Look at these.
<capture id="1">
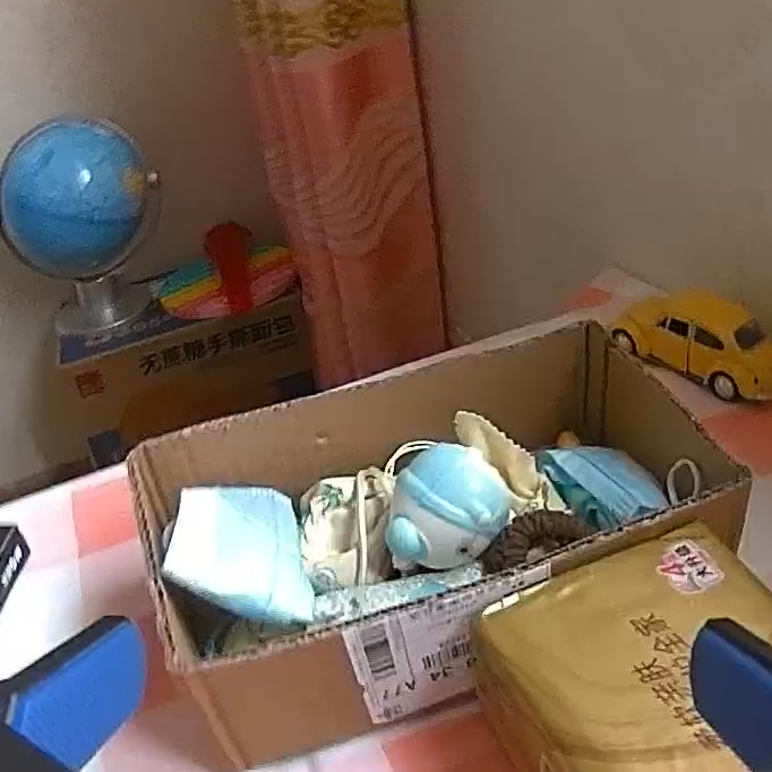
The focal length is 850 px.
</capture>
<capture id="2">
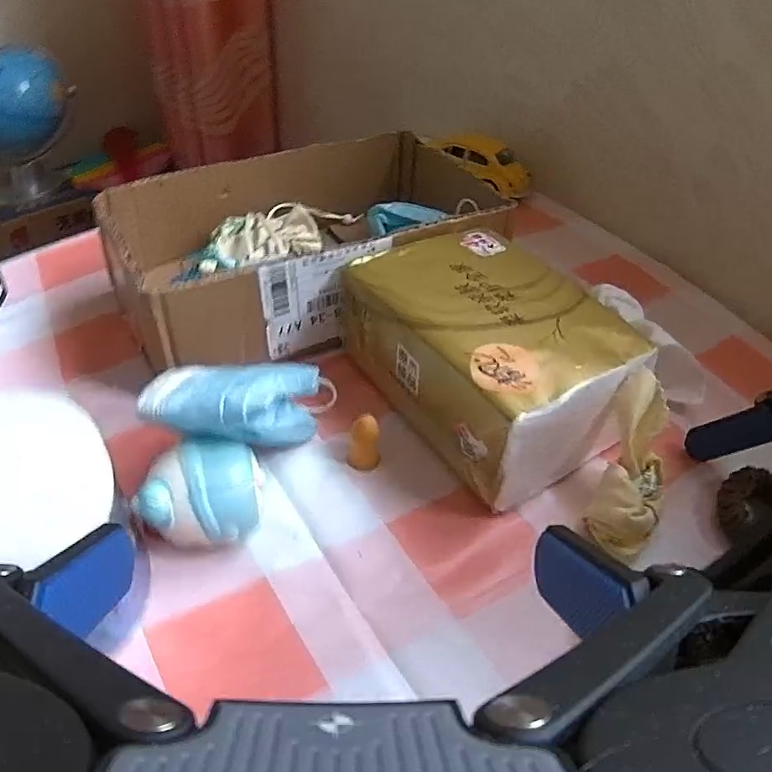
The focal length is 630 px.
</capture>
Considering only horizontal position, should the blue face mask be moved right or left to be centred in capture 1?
left

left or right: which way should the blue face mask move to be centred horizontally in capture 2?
right

